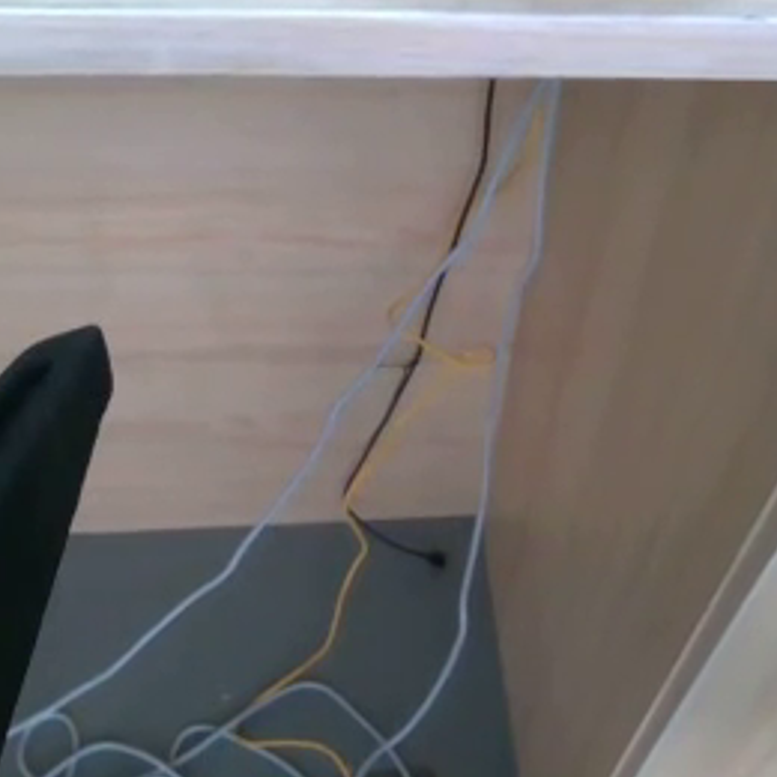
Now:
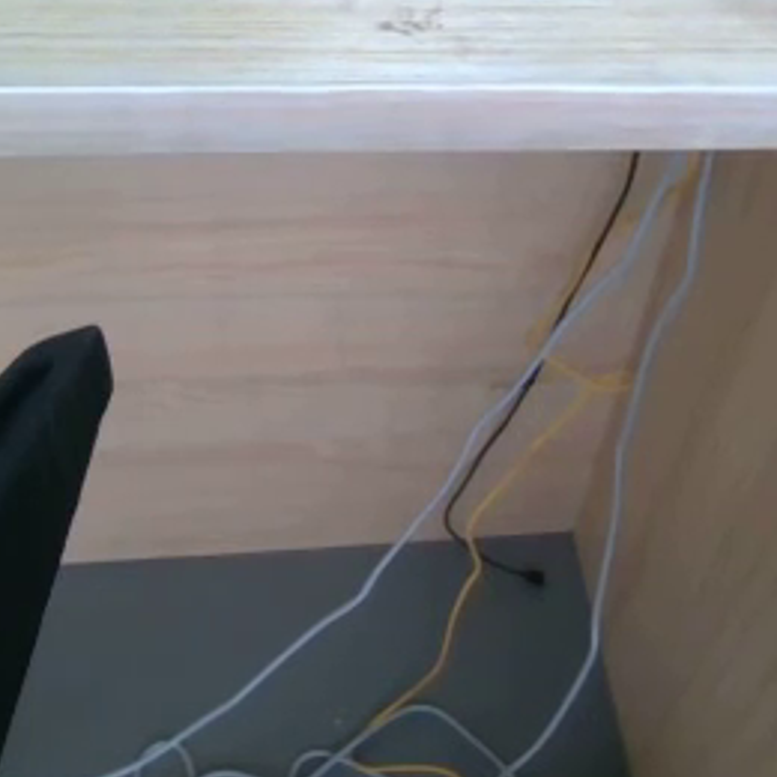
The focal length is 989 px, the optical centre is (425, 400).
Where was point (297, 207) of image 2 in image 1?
[156, 180]
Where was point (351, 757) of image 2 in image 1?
[234, 732]
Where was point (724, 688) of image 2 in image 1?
[572, 666]
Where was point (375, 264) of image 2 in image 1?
[241, 239]
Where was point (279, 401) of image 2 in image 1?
[164, 376]
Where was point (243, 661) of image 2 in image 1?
[137, 635]
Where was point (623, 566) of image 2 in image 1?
[509, 547]
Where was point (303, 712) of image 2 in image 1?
[191, 686]
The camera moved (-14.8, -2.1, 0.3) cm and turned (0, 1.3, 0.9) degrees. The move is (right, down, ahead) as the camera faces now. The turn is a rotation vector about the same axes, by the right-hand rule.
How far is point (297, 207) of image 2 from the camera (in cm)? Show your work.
Match in image 1: (156, 180)
Lens distortion: small
Without the rotation = (156, 180) rotated by (0, -1.3, -0.9) degrees = (128, 183)
Parallax in x = 128 - 297 = -169 px
Pixels from centre = 128 - 425 = -297 px
Depth = (focal length * move right - pixels from centre * move ahead) / parallax = (989 * (-14.8) - (-297) * 0.3) / (-169) = (-14637.2 - (-89.1)) / (-169) = -14548.1 / (-169) = 86.1 cm
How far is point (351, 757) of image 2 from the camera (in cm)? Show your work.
Match in image 1: (234, 732)
Lens distortion: small
Without the rotation = (234, 732) rotated by (0, -1.3, -0.9) degrees = (216, 737)
Parallax in x = 216 - 351 = -135 px
Pixels from centre = 216 - 425 = -209 px
Depth = (focal length * move right - pixels from centre * move ahead) / parallax = (989 * (-14.8) - (-209) * 0.3) / (-135) = (-14637.2 - (-62.7)) / (-135) = -14574.5 / (-135) = 108.0 cm
